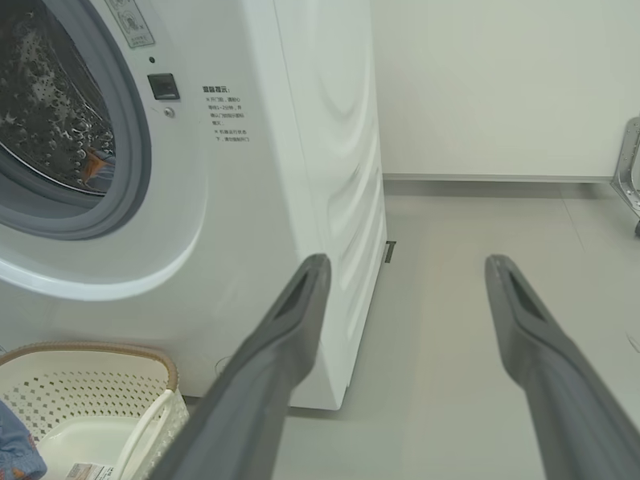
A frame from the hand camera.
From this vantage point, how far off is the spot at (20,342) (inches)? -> 24.8 inches
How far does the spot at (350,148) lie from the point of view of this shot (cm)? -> 54.7 centimeters
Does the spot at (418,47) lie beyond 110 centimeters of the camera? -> no
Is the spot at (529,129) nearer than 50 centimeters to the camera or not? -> no
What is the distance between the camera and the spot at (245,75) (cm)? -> 30.7 centimeters
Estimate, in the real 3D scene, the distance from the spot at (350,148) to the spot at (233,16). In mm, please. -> 284 millimeters
